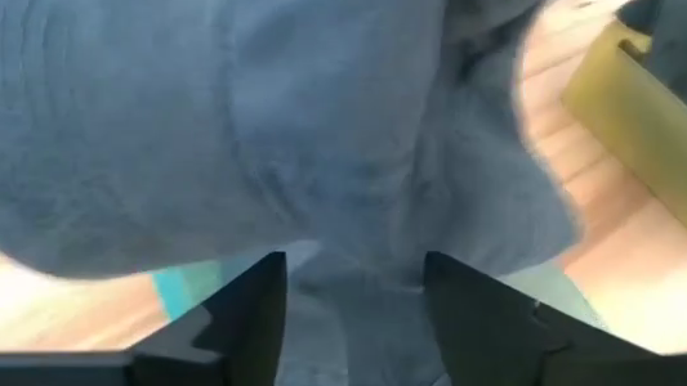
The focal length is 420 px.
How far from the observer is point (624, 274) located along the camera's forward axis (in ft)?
1.026

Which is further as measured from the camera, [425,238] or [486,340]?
[425,238]

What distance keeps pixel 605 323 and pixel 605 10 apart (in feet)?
1.239

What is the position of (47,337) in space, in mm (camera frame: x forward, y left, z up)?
(221, 166, -81)

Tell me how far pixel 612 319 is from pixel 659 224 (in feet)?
0.340

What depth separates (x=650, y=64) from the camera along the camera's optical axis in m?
0.325

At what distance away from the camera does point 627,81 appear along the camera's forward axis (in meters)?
0.329

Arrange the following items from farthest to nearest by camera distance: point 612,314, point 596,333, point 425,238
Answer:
1. point 612,314
2. point 425,238
3. point 596,333

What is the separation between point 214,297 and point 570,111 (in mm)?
390

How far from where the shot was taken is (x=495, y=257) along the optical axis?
0.419ft

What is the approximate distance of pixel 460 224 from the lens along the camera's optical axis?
121 mm

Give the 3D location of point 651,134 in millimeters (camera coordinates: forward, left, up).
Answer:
(327, -232, 44)

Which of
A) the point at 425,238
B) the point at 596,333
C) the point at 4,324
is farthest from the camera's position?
the point at 4,324

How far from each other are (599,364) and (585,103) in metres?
0.373

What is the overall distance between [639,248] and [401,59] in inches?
12.97

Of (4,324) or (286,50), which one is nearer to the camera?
(286,50)

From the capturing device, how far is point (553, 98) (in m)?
0.397

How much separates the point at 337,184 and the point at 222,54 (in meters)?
0.036

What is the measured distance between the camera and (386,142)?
90mm

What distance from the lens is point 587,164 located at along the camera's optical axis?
1.188ft

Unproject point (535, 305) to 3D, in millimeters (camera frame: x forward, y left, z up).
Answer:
(74, -33, -20)

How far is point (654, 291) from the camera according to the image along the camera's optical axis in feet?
1.018

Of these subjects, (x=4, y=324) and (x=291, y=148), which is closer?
(x=291, y=148)
